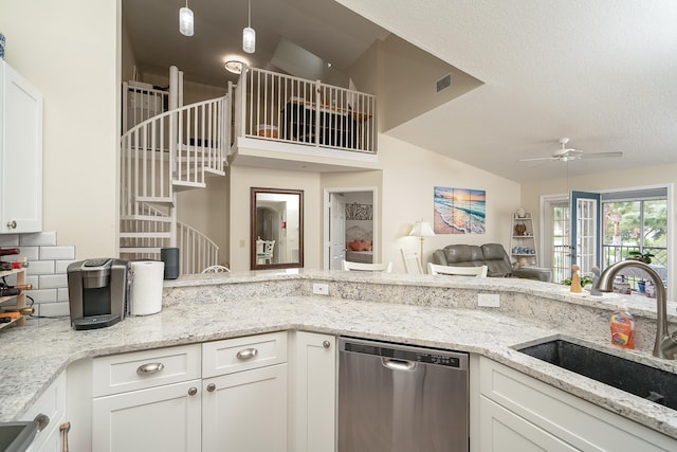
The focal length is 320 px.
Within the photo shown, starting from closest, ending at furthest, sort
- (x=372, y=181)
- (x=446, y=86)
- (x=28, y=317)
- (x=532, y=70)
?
(x=28, y=317)
(x=532, y=70)
(x=446, y=86)
(x=372, y=181)

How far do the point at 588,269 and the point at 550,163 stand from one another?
78.4 inches

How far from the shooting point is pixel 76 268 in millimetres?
1539

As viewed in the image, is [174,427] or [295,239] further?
[295,239]

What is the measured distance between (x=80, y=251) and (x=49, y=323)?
15.8 inches

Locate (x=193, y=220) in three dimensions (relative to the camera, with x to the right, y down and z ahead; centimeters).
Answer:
(-255, -9, 558)

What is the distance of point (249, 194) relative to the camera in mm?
5121

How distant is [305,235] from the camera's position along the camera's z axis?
5.56 meters

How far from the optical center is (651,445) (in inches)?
33.0

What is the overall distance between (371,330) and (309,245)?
412cm

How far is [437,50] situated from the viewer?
2.93 m

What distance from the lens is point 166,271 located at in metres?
2.02

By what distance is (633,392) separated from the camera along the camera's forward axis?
119cm

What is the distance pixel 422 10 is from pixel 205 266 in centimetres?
420

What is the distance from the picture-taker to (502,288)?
6.10ft

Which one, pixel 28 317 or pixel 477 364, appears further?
pixel 28 317

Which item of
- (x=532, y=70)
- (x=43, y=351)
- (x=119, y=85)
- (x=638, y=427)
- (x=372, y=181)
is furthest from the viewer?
(x=372, y=181)

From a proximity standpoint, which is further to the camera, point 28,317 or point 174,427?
point 28,317

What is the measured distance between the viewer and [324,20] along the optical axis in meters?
4.82

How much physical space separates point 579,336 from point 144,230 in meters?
4.53

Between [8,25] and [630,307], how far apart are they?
10.9 ft

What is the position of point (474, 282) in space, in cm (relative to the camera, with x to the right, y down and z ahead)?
(86, 36, 202)

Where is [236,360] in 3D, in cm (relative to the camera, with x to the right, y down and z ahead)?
(-49, 64, 151)
